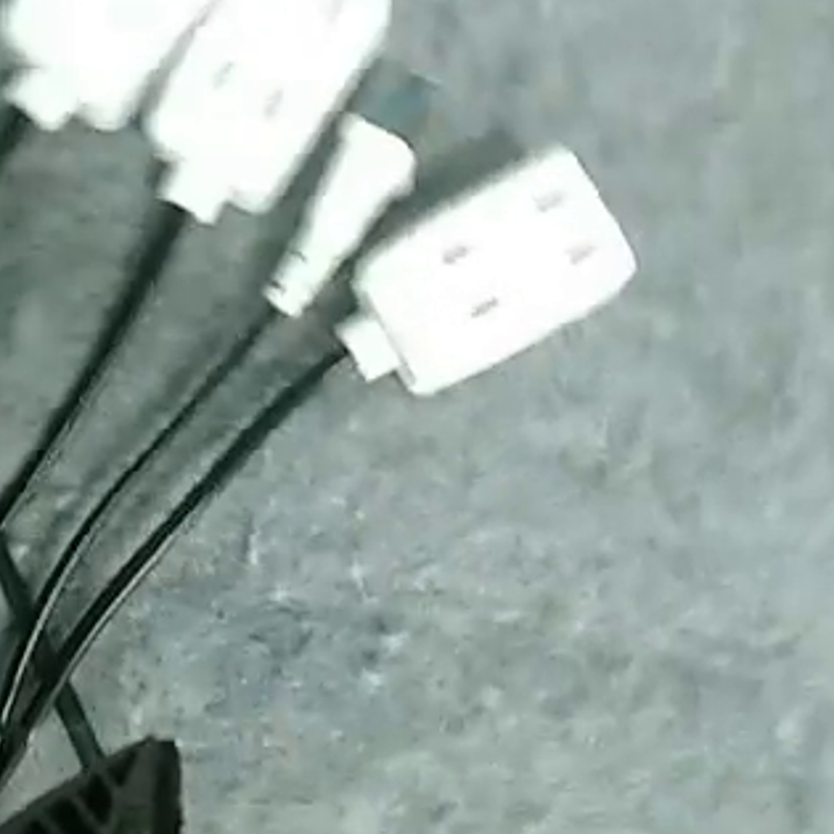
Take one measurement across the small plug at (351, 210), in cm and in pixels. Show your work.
Actual size ≈ 3.6 cm
Endpoints: (308, 304), (387, 133)
Apparent size = √((387 − 308)² + (304 − 133)²) = 188 px
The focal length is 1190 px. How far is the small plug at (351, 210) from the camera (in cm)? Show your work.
Depth = focal length × actual size ÷ apparent size = 1190 × 3.6 ÷ 188 = 22.8 cm
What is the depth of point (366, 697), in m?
0.244
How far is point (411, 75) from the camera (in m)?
0.251
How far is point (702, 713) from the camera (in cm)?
24.5
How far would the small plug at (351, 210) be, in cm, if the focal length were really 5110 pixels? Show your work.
Depth = focal length × actual size ÷ apparent size = 5110 × 3.6 ÷ 188 = 97.9 cm
